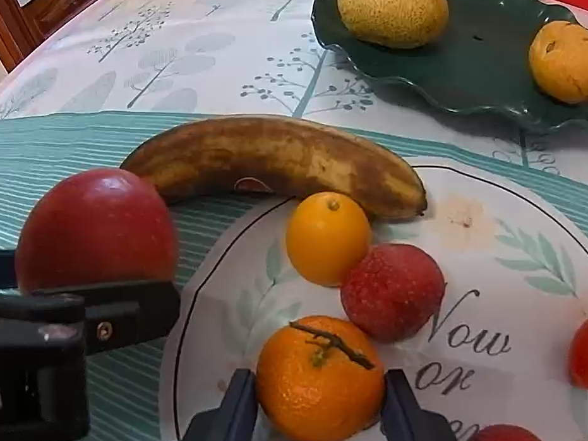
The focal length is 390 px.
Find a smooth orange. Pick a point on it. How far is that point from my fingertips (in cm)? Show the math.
Where the fingertips would meet: at (321, 384), depth ≈ 12.9 cm
Smooth orange: at (328, 239), depth ≈ 12.6 cm
Ahead = object depth - fingertip depth = 12.6 - 12.9 = -0.3 cm
Right of the fingertips ≈ 0.2 cm
Down from the fingertips ≈ -4.9 cm
Distance = sqrt(ahead^2 + right^2 + down^2) = sqrt((-0.3)^2 + 0.2^2 + (-4.9)^2) = 4.9 cm
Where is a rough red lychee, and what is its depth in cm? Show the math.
Position in the image: (391, 291)
Opposite edges: (359, 262), (428, 320)
Apparent size = sqrt((428 - 359)^2 + (320 - 262)^2) = 90 px
Physical size ≈ 2.9 cm
Distance from the camera = focal length * physical size / apparent size = 390 * 2.9 / 90 = 12.6 cm
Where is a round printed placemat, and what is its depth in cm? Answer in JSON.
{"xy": [539, 249], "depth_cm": 15.1}
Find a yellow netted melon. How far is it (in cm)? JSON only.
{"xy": [391, 6], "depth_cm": 18.3}
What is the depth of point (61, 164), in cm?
21.0
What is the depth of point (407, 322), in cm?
11.7
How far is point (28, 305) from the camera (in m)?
0.069
